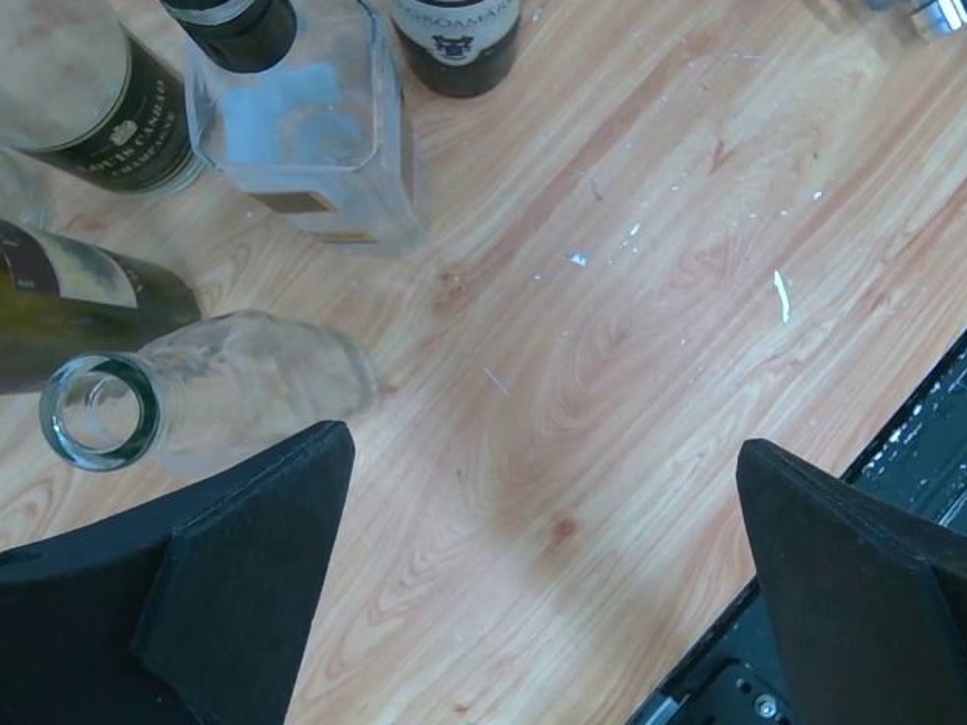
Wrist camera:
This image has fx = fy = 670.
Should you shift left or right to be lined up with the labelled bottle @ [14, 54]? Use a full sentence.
Horizontally, the labelled bottle @ [14, 54] is offset from the gripper to the left.
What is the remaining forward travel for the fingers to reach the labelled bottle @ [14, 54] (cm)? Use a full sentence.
In the pointing direction, the distance still to close between the jaws and the labelled bottle @ [14, 54] is 17.3 cm.
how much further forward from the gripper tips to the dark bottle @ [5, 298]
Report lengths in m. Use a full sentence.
The axial distance from the jaws to the dark bottle @ [5, 298] is 0.087 m.
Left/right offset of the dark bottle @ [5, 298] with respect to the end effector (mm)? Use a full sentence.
For the fingers to line up with the dark bottle @ [5, 298], the hand should shift 198 mm left.
